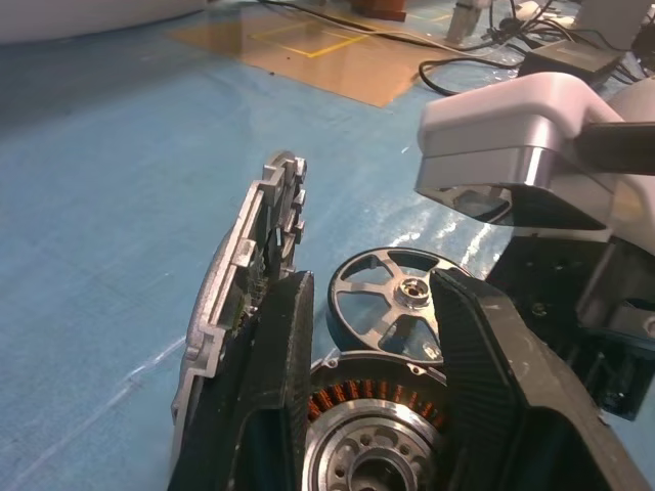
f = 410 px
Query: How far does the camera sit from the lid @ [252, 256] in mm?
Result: 78 millimetres.
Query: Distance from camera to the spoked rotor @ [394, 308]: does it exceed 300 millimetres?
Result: No.
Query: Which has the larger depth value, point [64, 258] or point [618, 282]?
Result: Point [64, 258].
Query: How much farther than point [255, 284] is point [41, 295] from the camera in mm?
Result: 119 millimetres.
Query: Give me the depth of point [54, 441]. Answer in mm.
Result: 152 millimetres.
